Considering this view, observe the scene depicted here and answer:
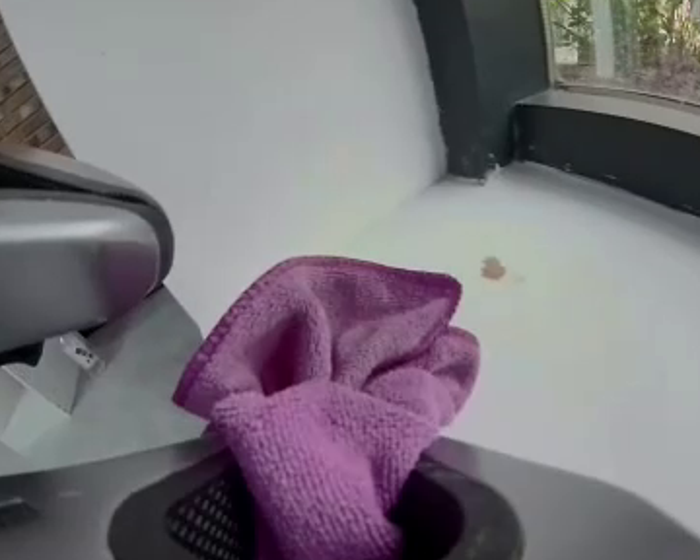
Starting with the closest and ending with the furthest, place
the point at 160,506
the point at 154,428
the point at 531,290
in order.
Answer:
the point at 160,506
the point at 531,290
the point at 154,428

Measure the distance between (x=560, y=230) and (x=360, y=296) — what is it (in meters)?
0.145

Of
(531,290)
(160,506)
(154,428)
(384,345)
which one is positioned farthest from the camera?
(154,428)

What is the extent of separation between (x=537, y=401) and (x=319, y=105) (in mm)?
198

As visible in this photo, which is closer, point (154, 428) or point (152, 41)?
point (152, 41)

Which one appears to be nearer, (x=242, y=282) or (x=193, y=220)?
(x=193, y=220)

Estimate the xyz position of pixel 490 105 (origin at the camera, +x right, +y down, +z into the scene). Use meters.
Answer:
(0.107, -0.128, 0.190)

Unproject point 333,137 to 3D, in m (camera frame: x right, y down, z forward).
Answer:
(-0.010, -0.097, 0.187)

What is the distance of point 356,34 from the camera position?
16.0 cm

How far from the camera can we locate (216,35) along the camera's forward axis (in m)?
0.123

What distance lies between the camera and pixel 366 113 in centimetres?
19.1

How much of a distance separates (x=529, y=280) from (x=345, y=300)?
107 mm

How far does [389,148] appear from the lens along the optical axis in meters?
0.214

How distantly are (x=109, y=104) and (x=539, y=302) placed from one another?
0.799 ft

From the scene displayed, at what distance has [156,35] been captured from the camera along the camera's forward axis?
107mm

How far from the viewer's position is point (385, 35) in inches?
6.66

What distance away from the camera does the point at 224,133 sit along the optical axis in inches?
5.93

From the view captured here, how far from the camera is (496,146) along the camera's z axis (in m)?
0.211

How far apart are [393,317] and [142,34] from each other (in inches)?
7.31

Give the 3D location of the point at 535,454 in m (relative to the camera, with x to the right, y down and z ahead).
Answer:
(0.069, 0.063, 0.090)

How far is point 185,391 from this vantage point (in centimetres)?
7.9

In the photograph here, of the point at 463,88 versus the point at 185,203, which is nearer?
the point at 185,203
